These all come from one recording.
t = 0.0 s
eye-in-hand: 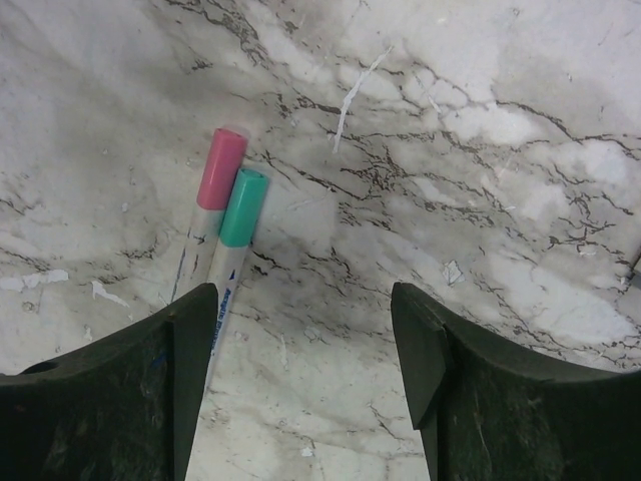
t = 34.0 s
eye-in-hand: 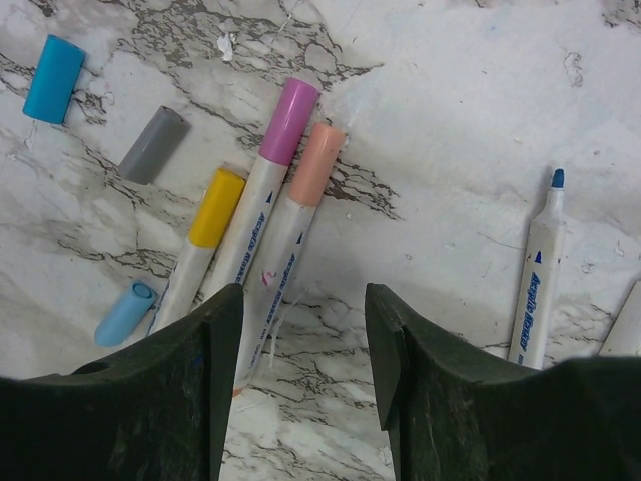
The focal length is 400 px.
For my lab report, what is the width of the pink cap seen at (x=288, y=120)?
12 mm.
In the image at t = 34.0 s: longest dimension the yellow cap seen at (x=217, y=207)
32 mm.
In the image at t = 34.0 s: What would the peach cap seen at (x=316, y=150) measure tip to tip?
30 mm.
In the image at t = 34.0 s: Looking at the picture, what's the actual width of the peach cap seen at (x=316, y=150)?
12 mm.
